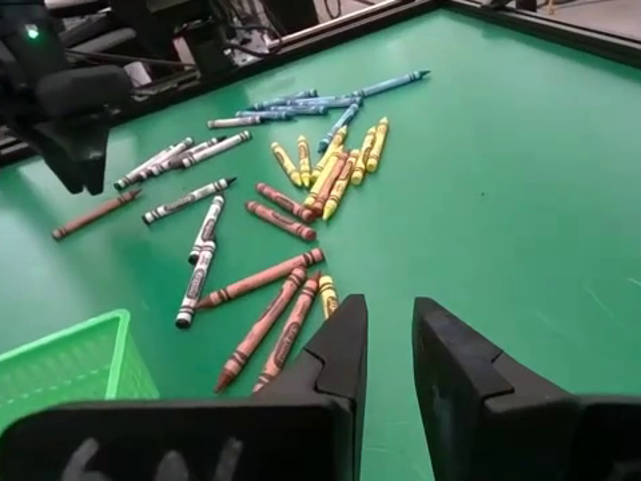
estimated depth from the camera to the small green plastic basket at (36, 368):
22 cm.
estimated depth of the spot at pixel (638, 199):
27 cm.
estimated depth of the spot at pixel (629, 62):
40 cm.
